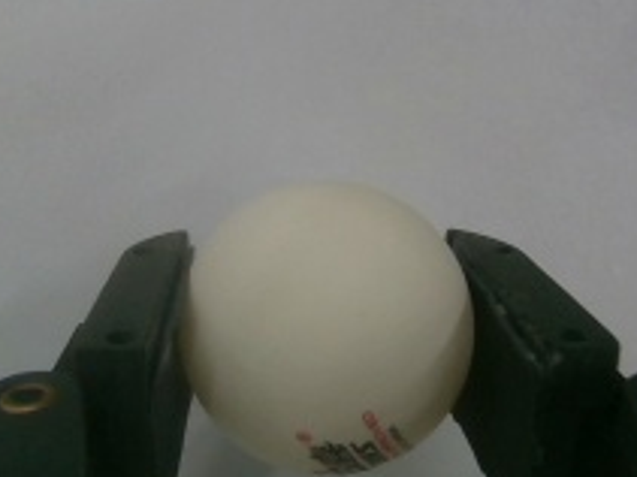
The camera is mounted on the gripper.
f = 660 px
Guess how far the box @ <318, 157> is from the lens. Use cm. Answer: No box in view, so I can't say.
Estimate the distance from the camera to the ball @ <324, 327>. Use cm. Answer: approx. 6.7 cm
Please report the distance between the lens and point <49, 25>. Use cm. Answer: approx. 17.0 cm
